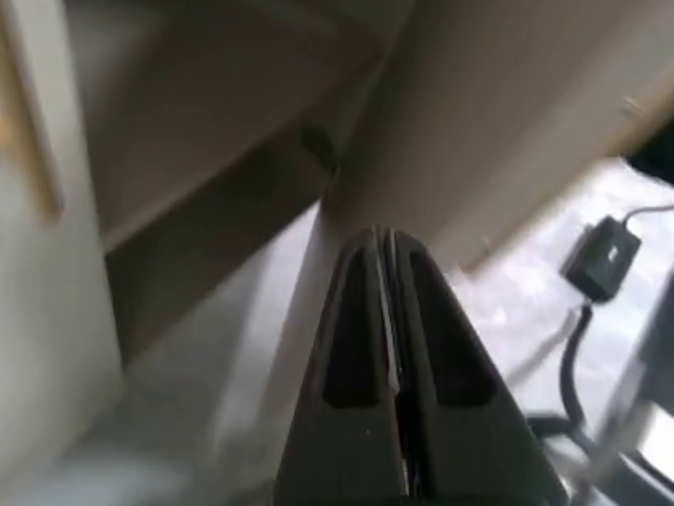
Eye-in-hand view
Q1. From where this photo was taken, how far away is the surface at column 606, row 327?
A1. Close to 105.5 cm.

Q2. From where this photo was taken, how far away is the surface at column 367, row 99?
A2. Close to 60.7 cm.

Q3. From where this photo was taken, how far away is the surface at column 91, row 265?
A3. Close to 36.3 cm.

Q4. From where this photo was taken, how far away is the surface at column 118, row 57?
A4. Close to 44.1 cm.

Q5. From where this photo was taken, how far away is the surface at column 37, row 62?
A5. Close to 20.5 cm.

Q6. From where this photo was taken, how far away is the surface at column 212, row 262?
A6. Close to 68.6 cm.

